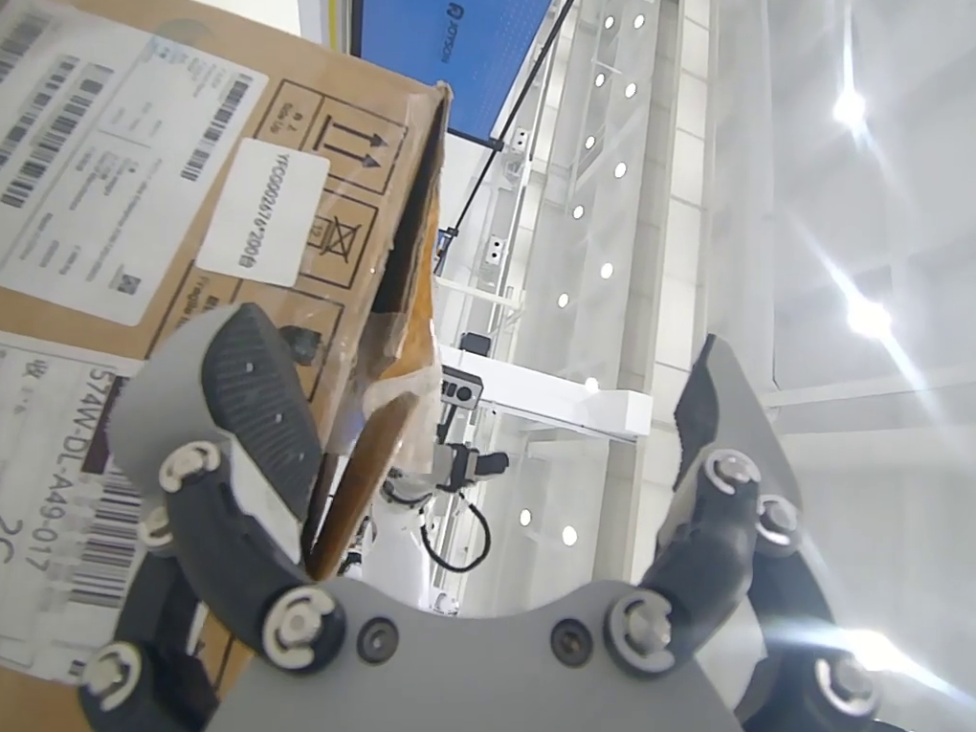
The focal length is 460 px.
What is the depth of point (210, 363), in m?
0.090
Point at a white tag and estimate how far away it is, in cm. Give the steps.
Position in the image: (256, 237)
Endpoints: (219, 200), (310, 227)
Span in pixels = sqrt((310 - 219)**2 + (227 - 200)**2) = 95 px
Actual span ~ 2.9 cm
Distance = focal length * actual span / span in pixels = 460 * 2.9 / 95 = 14.0 cm
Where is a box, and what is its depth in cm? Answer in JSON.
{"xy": [121, 161], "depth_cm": 13.4}
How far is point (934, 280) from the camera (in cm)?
344.8
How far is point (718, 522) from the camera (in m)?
0.075
